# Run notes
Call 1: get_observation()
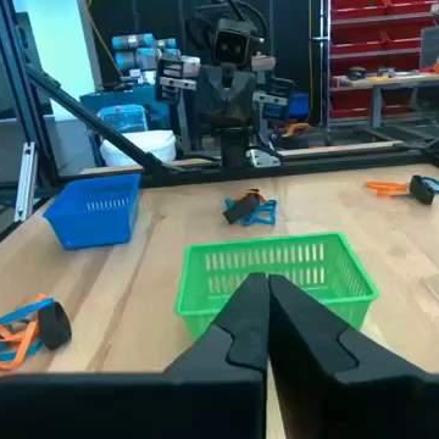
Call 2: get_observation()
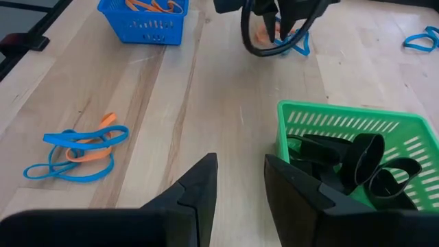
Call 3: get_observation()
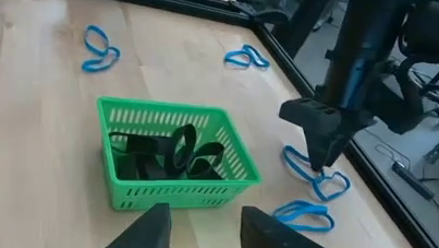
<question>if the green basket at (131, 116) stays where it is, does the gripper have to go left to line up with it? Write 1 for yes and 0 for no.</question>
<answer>1</answer>
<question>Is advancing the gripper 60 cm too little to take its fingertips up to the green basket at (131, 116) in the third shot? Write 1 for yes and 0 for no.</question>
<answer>0</answer>
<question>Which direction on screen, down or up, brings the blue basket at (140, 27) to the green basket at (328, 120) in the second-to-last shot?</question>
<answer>down</answer>
